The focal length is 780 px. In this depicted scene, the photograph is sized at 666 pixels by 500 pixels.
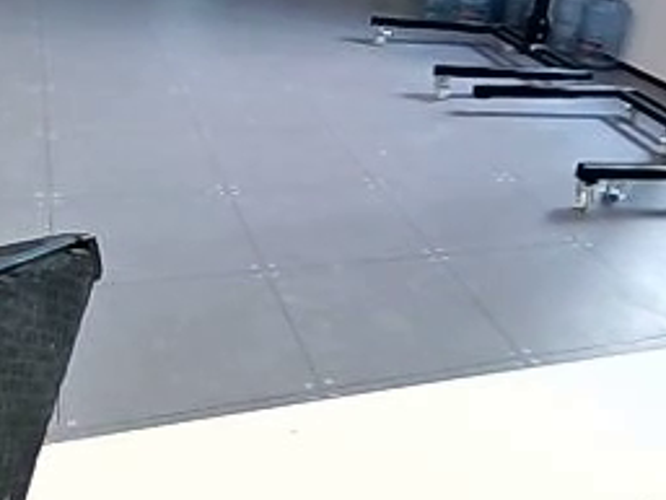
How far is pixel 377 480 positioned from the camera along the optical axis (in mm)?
446

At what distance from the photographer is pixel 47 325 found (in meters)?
0.095

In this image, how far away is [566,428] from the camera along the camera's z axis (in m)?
0.491

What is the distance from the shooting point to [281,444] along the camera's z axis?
467mm

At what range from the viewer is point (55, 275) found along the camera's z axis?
0.096 meters

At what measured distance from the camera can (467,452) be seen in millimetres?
470
